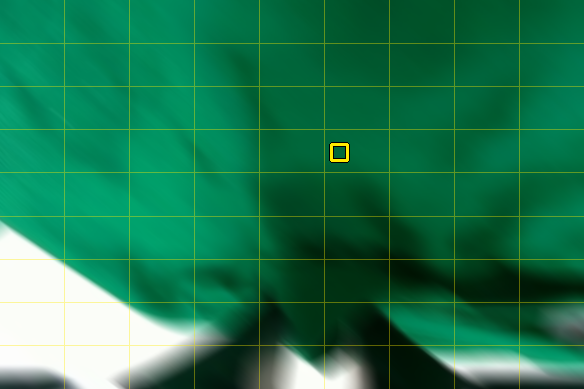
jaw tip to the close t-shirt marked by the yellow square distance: 6.6 centimetres
